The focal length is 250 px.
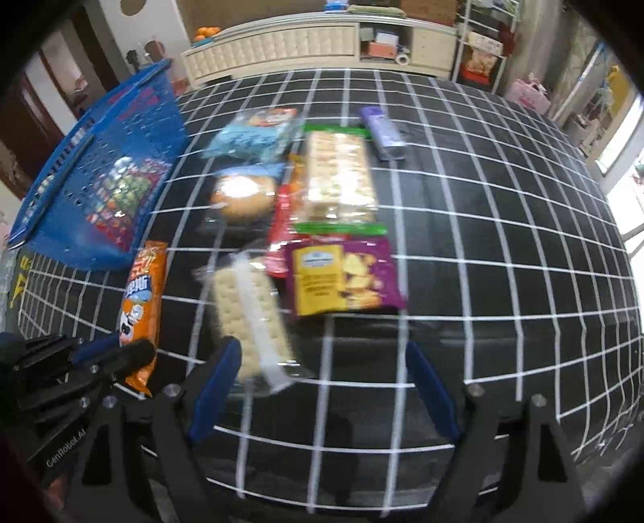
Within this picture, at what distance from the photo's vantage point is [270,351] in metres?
0.144

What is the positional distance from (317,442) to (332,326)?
8.0 centimetres

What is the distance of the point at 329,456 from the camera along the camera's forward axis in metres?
0.128

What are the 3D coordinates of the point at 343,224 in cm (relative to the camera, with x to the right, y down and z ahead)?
(1.5, -3.6, 17.9)

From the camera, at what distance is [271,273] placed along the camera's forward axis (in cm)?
16.7

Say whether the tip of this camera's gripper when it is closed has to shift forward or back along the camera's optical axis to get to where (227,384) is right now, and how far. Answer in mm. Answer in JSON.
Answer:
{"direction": "back", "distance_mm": 39}

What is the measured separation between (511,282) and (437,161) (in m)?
0.141

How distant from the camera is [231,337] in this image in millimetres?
105

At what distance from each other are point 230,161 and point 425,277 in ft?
0.747

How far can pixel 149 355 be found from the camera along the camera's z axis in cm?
11.7

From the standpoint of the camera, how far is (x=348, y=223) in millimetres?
180

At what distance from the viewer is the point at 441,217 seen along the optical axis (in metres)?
0.191

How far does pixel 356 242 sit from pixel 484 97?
1.367ft

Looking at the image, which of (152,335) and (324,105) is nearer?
(152,335)

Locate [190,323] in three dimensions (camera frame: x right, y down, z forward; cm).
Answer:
(-10.4, 3.9, 17.2)

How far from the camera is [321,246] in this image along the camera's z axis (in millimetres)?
168

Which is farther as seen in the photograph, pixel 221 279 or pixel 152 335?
pixel 221 279

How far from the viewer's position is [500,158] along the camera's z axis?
219mm

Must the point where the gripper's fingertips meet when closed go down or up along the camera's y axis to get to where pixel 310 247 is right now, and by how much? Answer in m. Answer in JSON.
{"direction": "up", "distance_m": 0.055}

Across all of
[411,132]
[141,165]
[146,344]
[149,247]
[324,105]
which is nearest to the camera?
[146,344]

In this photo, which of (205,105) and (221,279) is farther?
(205,105)

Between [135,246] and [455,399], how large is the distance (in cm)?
28.7

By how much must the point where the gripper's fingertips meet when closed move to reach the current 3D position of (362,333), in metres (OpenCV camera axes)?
(0.025, 0.004, 0.031)

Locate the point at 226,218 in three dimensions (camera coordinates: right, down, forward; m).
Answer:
(-0.080, -0.045, 0.189)

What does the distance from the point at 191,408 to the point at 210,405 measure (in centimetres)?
1.0

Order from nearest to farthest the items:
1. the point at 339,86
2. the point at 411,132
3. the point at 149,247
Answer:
the point at 149,247 → the point at 411,132 → the point at 339,86

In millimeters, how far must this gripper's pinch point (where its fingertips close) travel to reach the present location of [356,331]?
38
